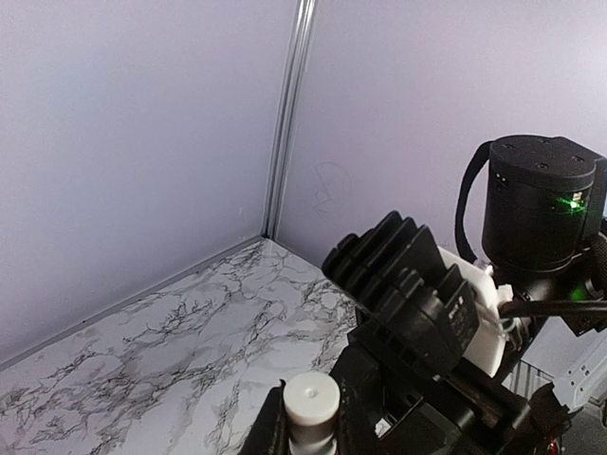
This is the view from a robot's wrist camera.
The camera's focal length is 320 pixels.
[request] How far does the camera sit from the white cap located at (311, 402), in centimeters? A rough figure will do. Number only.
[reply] 7
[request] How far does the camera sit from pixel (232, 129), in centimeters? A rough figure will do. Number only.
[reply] 65
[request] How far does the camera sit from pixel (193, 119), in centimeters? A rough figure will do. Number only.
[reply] 56
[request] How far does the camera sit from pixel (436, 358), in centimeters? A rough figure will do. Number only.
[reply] 8
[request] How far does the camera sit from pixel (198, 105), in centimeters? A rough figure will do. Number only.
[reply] 55
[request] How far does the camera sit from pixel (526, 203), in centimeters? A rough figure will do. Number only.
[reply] 12
